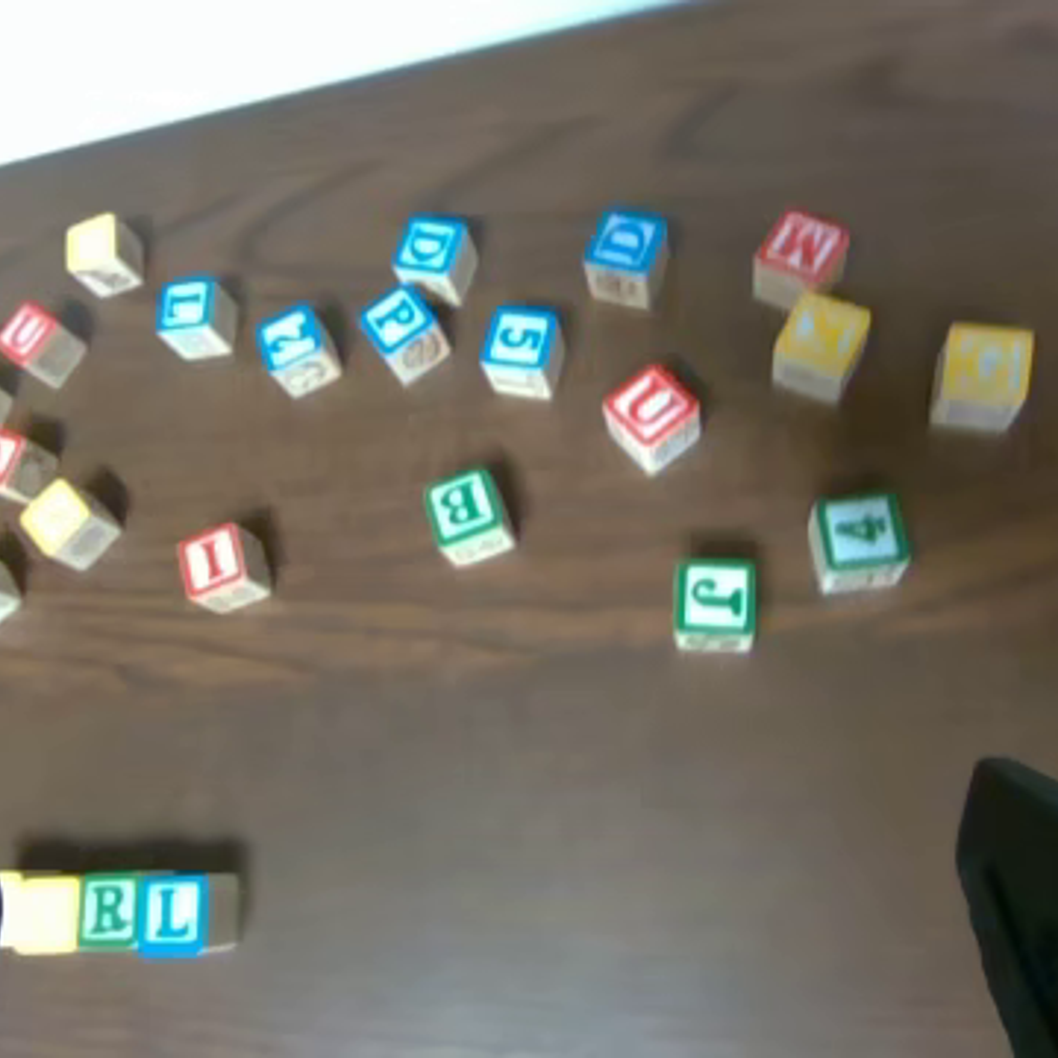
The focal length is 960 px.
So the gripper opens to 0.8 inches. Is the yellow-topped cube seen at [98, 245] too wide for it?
Yes
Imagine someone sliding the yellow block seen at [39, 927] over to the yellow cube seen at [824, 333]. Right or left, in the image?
Right
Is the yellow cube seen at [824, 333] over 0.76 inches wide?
Yes
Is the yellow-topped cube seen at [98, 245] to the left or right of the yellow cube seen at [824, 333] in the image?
Left
